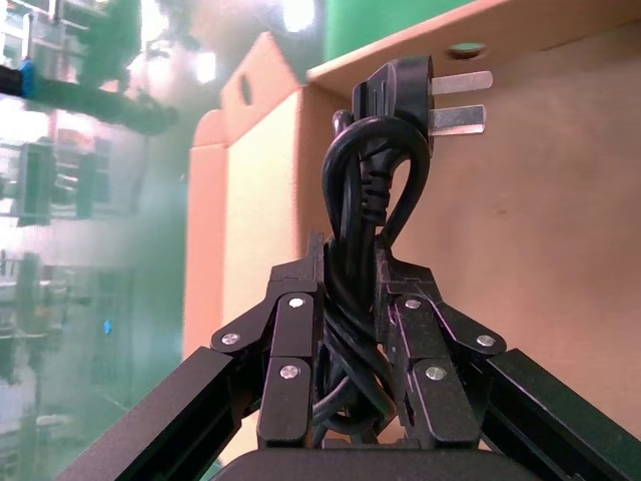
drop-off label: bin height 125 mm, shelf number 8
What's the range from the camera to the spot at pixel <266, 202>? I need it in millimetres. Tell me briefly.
It's about 342mm away.
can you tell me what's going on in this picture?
a black two-jaw gripper is holding a bundled black power cord with its plug sticking up. behind it is an open brown cardboard box, and off to the left there's a shiny green floor with blurry stuff in the background.
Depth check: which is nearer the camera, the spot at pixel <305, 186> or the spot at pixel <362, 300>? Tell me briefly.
I'd say the spot at pixel <362, 300>.
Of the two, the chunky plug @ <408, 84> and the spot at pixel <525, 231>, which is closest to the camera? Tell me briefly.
That's the chunky plug @ <408, 84>.
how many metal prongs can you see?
two
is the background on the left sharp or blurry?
it's pretty blurry, with some bright glare on the floor.
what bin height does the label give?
125 mm
